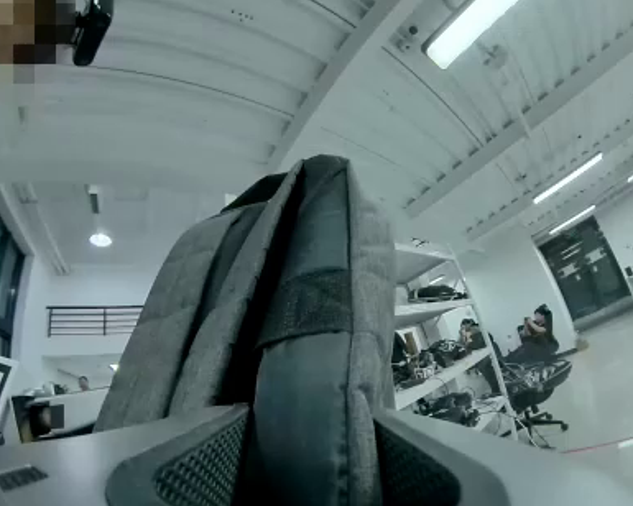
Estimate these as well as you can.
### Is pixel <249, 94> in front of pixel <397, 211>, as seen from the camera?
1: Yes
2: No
1: Yes

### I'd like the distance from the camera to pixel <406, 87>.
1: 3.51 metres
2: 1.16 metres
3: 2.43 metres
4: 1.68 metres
4: 1.68 metres

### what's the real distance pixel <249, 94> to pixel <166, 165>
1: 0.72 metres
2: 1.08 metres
1: 0.72 metres

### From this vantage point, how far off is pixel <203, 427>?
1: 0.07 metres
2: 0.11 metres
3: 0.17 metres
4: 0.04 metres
1: 0.07 metres

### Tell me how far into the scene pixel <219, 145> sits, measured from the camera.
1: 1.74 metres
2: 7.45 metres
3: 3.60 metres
1: 1.74 metres

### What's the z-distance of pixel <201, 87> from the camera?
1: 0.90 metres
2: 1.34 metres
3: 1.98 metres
2: 1.34 metres

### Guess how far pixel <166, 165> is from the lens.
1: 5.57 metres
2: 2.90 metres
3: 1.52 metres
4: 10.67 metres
3: 1.52 metres

